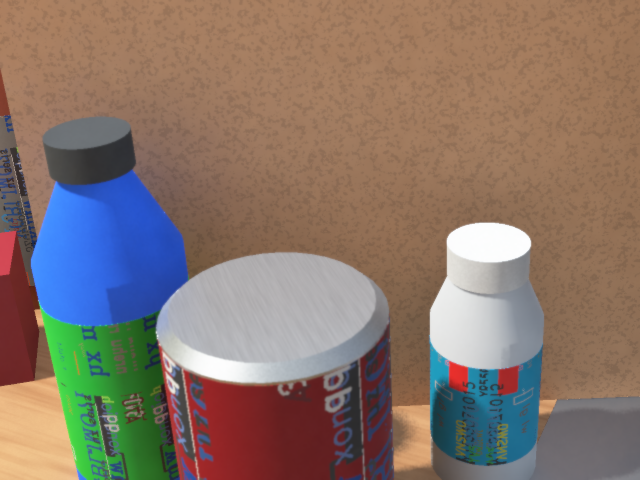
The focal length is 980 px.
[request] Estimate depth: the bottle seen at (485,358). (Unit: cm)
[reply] 35.4 centimetres.
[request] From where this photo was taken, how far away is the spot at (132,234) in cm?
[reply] 33.7 centimetres.
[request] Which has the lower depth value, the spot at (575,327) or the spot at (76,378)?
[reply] The spot at (76,378).
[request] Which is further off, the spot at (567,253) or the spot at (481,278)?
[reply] The spot at (567,253).
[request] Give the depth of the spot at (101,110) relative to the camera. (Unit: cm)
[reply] 37.2 centimetres.
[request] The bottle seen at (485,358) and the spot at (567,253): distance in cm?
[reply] 7.2 centimetres.
